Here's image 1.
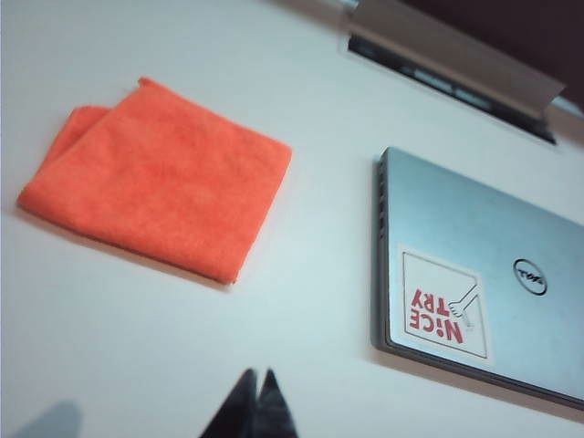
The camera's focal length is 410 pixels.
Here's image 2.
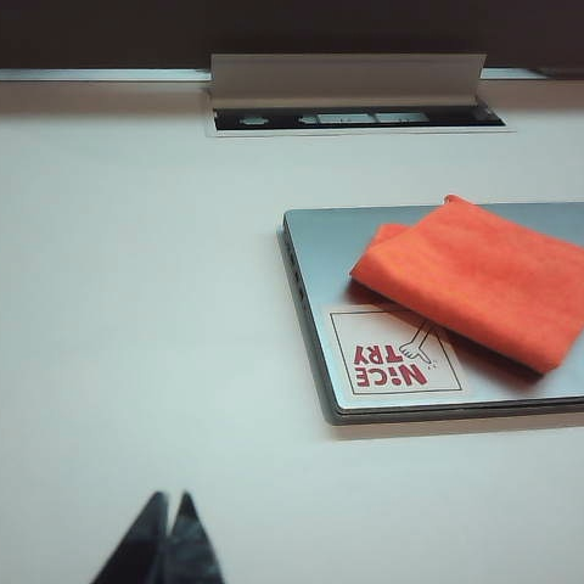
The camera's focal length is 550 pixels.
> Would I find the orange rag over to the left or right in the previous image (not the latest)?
Left
